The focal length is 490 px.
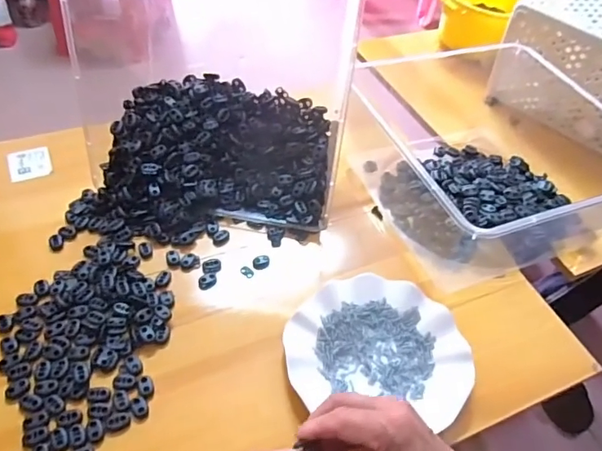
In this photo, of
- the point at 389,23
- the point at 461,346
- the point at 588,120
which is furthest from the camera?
the point at 389,23

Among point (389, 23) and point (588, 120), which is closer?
point (588, 120)

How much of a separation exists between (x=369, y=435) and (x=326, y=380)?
0.146 meters

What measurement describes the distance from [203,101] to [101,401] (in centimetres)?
38.9

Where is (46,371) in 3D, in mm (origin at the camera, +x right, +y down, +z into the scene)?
(-245, 142, 478)

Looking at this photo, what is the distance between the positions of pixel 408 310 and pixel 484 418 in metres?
0.133

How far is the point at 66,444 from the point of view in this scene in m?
0.432

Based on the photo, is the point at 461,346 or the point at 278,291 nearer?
the point at 461,346

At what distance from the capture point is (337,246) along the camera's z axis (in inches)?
24.87

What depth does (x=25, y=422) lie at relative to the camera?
44.2 centimetres

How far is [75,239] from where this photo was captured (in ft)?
1.952

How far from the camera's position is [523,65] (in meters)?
0.782

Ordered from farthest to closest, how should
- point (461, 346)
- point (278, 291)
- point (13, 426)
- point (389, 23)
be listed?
point (389, 23), point (278, 291), point (461, 346), point (13, 426)

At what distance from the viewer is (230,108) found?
2.181 ft

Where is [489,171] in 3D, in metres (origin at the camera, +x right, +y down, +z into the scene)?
(0.268, -0.075, 0.689)

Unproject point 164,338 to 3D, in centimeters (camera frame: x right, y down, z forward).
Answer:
(-14.0, 11.8, 50.9)

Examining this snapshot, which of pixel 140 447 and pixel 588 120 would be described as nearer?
pixel 140 447

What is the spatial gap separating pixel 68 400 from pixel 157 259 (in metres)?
0.177

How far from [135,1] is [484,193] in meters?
0.503

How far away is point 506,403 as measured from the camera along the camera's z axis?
50.0 cm

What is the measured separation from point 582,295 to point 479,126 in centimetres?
50.0

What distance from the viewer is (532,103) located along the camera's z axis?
2.639 feet

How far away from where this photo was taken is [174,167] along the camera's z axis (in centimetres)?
62.7
